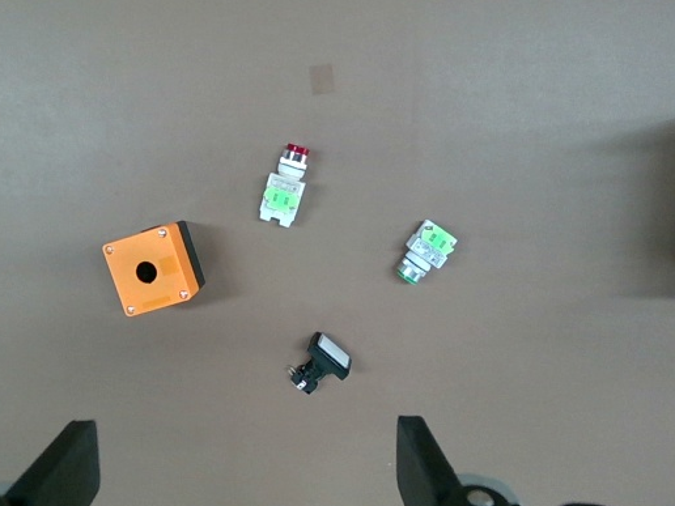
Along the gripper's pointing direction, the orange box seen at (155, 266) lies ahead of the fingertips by 13.1 in.
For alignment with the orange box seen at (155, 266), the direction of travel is left.
